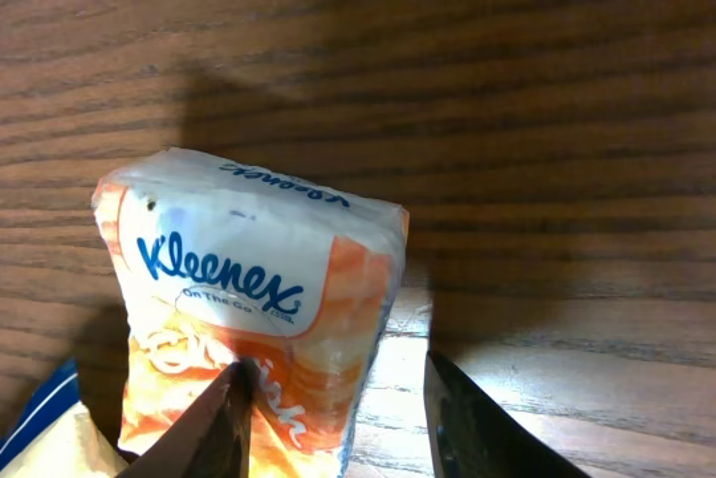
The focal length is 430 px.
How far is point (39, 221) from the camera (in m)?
0.117
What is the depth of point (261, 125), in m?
0.090
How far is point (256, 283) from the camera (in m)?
0.074
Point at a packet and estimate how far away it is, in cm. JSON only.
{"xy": [259, 256], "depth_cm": 7.3}
